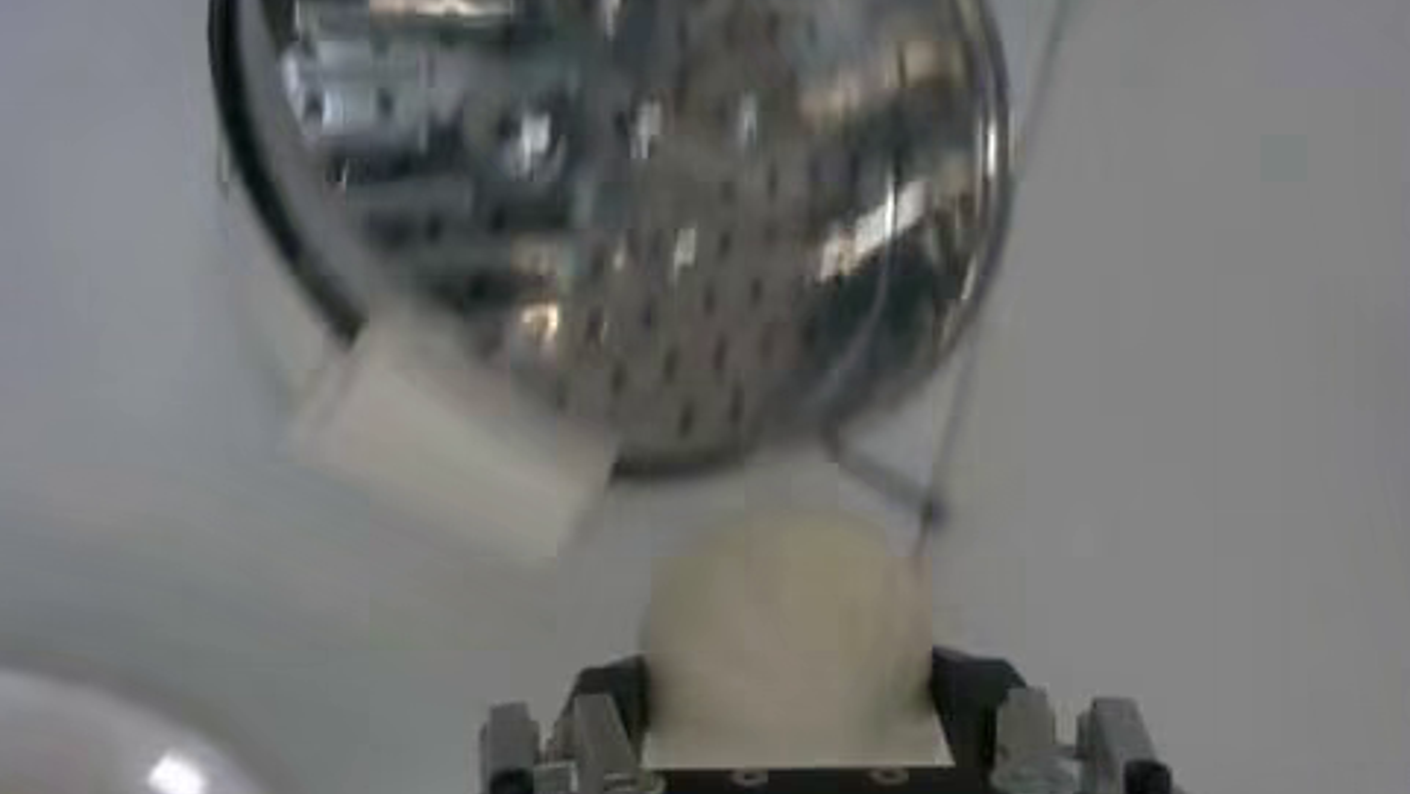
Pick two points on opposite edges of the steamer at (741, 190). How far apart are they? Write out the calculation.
Real span ≈ 28.9 cm
Opposite edges: (247, 190), (1009, 190)
Span in pixels = 1009 - 247 = 762 px
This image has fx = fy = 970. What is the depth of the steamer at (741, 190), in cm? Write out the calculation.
Depth = focal length * real span / span in pixels = 970 * 28.9 / 762 = 36.8 cm
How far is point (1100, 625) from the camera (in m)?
0.499
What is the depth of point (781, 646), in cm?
22.6
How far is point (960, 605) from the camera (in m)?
0.590
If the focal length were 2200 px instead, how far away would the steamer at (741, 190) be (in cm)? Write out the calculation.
Depth = focal length * real span / span in pixels = 2200 * 28.9 / 762 = 83.4 cm
